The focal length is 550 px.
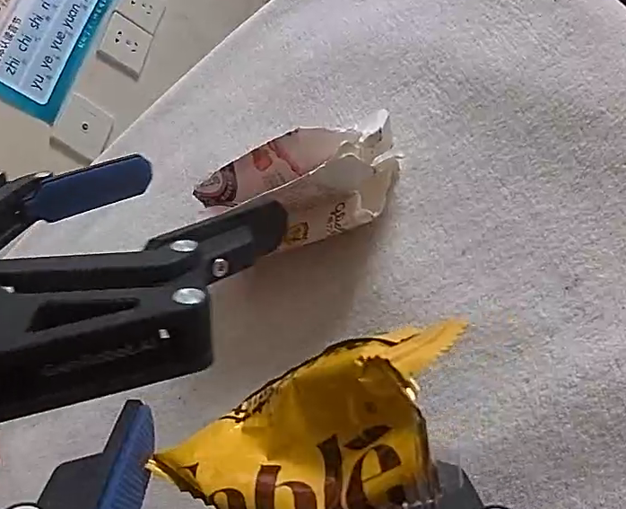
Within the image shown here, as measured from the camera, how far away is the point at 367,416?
8.8 cm

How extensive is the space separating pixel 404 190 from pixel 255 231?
0.085 m

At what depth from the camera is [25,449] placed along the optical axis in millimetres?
358

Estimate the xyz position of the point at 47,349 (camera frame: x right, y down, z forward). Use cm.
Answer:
(-6.1, 2.2, 11.6)

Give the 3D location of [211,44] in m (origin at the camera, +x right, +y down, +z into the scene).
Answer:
(-0.190, -0.410, 1.008)

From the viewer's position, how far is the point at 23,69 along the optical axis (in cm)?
70.8

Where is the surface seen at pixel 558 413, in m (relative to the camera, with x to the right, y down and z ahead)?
(0.085, 0.053, 0.171)

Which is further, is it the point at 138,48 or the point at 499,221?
the point at 138,48

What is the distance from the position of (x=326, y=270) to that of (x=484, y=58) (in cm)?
12.9

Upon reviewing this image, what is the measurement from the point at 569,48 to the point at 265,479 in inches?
8.84

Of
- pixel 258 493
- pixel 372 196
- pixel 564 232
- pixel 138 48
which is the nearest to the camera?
pixel 258 493

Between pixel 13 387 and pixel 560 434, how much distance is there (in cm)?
16.7

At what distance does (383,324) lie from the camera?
22.8cm

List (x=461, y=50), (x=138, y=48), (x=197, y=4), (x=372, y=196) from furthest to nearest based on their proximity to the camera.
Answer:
(x=197, y=4)
(x=138, y=48)
(x=461, y=50)
(x=372, y=196)

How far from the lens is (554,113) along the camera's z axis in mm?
215

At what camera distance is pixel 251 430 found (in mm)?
95

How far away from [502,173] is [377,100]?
88mm

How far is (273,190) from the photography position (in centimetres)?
22.0

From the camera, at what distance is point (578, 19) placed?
0.222m

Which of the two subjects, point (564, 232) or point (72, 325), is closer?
point (72, 325)

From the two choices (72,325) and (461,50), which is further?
(461,50)

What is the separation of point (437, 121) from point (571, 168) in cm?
7.2

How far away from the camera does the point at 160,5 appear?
2.997 ft
